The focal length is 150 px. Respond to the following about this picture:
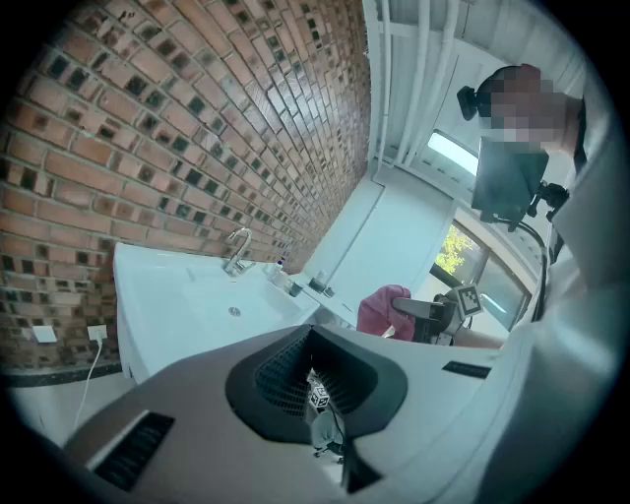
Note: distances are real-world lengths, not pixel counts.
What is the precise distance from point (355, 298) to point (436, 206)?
1711mm

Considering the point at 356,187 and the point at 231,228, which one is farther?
the point at 356,187

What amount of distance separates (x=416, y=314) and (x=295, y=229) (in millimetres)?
1082

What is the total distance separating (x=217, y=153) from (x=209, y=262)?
0.474m

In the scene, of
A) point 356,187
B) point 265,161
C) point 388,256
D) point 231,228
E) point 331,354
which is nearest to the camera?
point 331,354

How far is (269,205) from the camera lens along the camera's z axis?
0.793 m

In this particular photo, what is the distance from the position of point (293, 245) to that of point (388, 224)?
4.219 feet

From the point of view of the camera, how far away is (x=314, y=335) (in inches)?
3.70

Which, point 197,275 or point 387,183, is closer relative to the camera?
point 197,275

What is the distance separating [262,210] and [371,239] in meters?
1.502

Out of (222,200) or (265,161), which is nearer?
(222,200)

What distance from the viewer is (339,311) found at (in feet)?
4.607

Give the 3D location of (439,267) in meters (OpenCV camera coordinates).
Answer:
(1.907, 0.276, 1.799)

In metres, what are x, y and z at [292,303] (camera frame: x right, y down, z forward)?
(-0.117, 0.348, 0.902)

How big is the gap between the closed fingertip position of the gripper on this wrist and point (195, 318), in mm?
508

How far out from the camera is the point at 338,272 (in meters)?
1.897

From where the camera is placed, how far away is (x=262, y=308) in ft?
2.386

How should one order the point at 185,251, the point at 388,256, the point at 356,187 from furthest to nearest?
the point at 356,187 > the point at 388,256 > the point at 185,251

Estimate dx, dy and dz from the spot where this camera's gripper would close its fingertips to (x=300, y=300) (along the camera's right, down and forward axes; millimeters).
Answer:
(-80, 303, 873)

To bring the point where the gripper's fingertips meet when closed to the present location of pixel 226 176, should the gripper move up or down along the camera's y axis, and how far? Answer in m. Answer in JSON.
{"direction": "up", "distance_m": 0.331}

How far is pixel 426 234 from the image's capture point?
65.67 inches

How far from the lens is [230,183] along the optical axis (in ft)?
1.724

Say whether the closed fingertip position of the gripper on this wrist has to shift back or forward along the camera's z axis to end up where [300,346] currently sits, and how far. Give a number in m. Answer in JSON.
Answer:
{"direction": "back", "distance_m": 0.023}

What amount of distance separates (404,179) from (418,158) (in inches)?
15.36

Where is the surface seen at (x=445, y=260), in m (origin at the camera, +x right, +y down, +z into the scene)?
(2.015, 0.175, 1.782)

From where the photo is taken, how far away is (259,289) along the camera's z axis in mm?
841

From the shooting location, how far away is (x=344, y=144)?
1.037 meters
